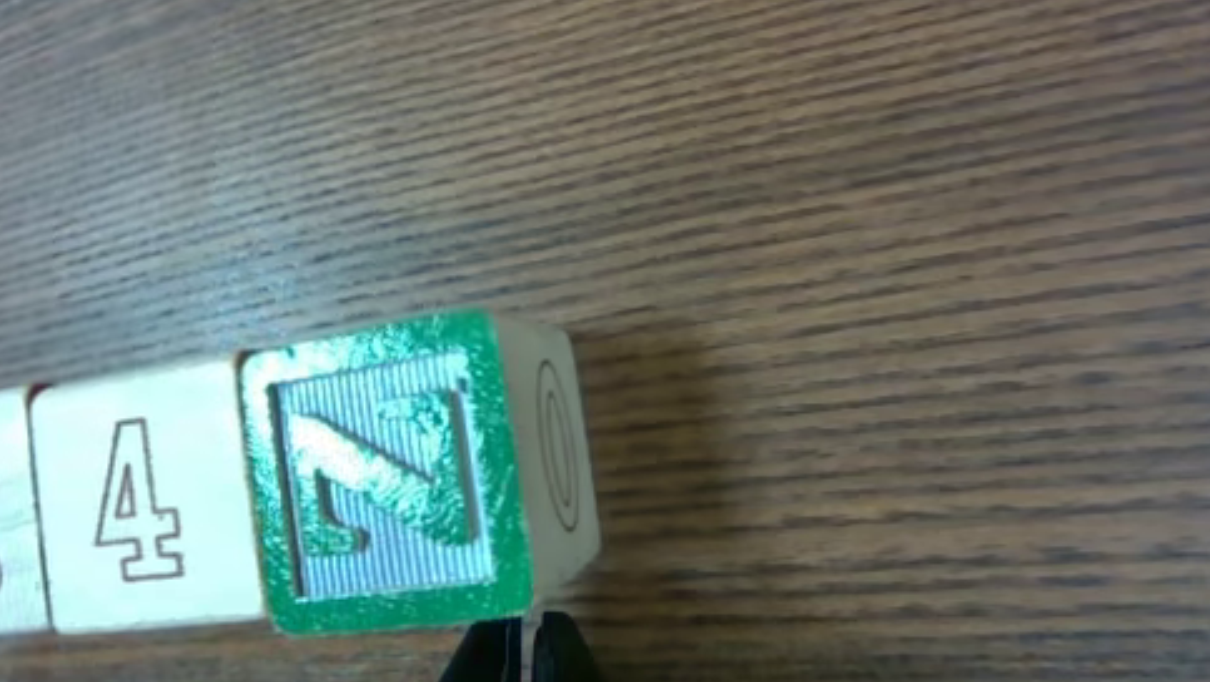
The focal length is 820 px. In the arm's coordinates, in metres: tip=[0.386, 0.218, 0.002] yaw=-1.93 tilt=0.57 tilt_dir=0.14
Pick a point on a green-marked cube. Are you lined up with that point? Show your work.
Green-marked cube: at (414, 417)
Where the gripper would land: (552, 622)
Error right in the image ≈ -0.007 m
Error up in the image ≈ 0.027 m
Image right, in the arm's axes = (cos(yaw), sin(yaw)) = (cos(-1.93), sin(-1.93)) = (-0.352, -0.936)
Image up, in the arm's axes = (-sin(yaw), cos(yaw)) = (0.936, -0.352)
Move = error right × image right + error up × image up = -0.007 × (-0.352, -0.936) + 0.027 × (0.936, -0.352) = (0.028, -0.003) m
Target = tip + move = (0.386, 0.218) + (0.028, -0.003) = (0.414, 0.215) m
Distance to move = √(0.028² + (-0.003)²) = 0.028 m
Lined up (within 0.02 m)? 0.028 ≥ 0.02, so no
